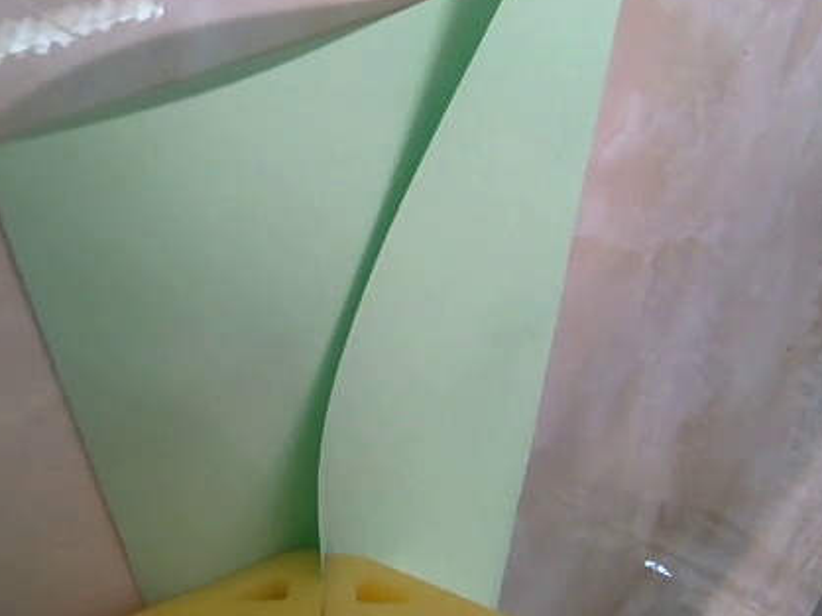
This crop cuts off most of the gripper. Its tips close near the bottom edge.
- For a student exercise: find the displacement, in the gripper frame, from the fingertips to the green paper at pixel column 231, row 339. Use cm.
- 0.9 cm left; 3.5 cm up; 0.2 cm back
